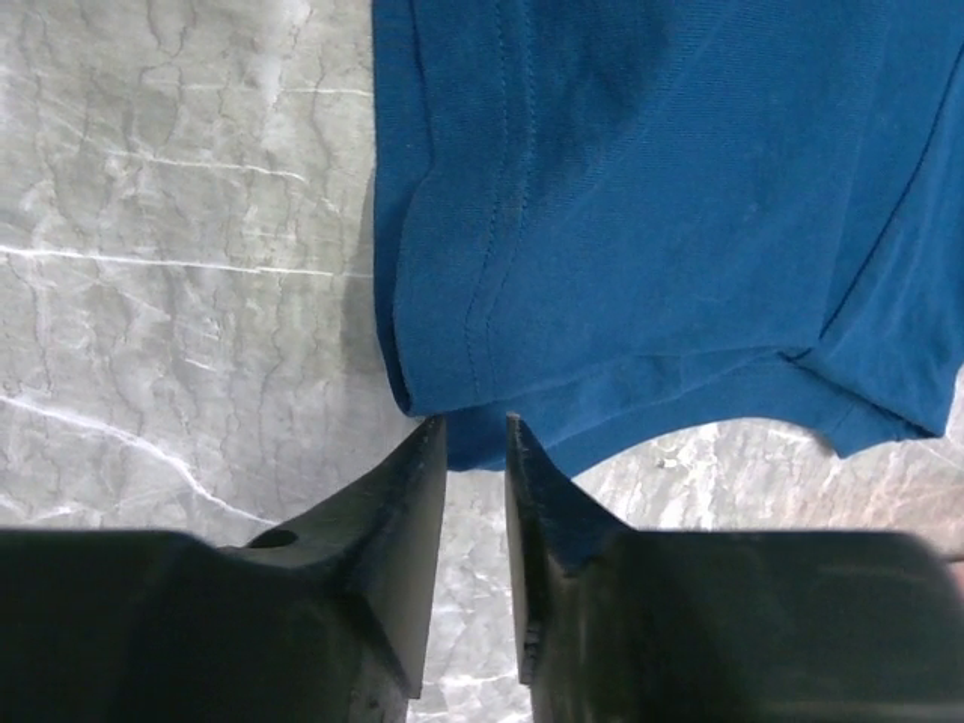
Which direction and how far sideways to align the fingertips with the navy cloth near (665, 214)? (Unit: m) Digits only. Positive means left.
-0.050
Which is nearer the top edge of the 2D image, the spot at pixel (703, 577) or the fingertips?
the fingertips
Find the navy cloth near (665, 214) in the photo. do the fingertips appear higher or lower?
lower
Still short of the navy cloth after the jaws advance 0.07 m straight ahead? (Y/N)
N
